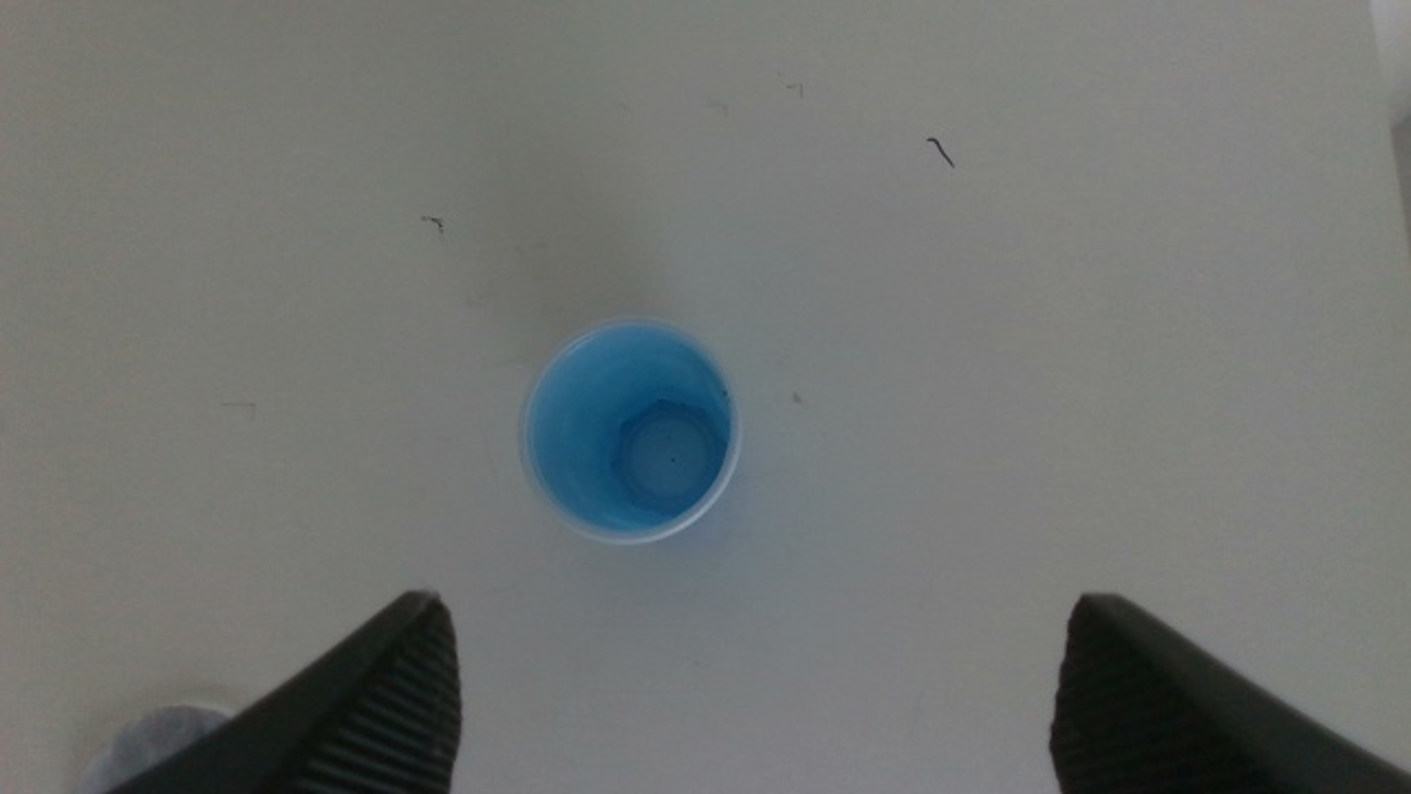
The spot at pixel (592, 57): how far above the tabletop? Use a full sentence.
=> Measured up from the tabletop, the spot at pixel (592, 57) is at 0.0 cm.
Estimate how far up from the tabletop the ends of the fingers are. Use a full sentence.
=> The fingertips are 25.9 cm off the tabletop.
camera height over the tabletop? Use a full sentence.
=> The camera is 38.2 cm above the tabletop.
